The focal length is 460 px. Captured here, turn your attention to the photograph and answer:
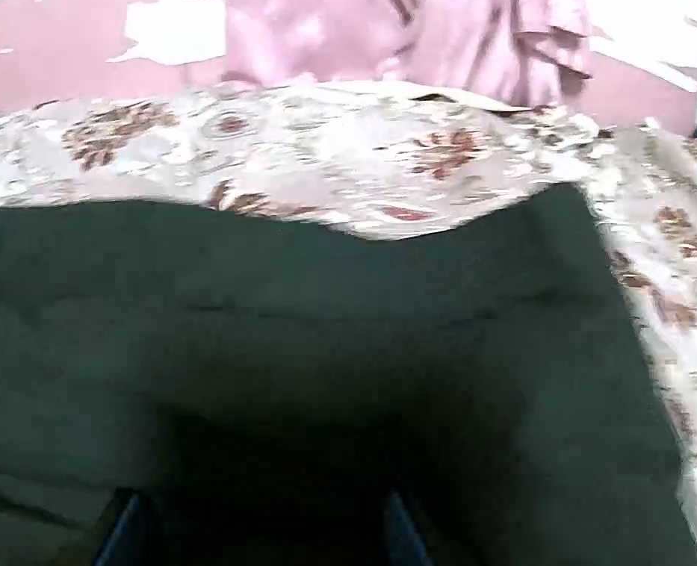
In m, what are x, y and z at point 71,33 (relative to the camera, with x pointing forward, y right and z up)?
(0.769, -0.553, 0.591)

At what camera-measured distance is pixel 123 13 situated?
2.489ft

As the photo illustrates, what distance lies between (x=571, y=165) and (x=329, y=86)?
0.433 m

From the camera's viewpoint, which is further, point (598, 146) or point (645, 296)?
point (598, 146)

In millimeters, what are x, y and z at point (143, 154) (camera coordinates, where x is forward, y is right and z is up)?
(524, -246, 172)

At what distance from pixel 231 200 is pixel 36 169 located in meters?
0.313

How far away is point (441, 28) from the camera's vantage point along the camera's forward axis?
726mm

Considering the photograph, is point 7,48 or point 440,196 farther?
point 7,48

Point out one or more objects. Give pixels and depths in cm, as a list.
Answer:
- pink wall (19,63): 78.8 cm

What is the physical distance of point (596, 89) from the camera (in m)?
0.790

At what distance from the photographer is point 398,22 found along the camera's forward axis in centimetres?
74.6

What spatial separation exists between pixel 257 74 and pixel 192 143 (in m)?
0.371

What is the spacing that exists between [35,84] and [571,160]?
108.5 cm

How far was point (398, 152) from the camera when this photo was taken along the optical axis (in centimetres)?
56.8

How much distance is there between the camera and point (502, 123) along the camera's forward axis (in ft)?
2.195

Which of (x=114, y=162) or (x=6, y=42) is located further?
(x=6, y=42)

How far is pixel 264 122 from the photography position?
57.1 cm

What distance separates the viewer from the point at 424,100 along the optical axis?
0.755m
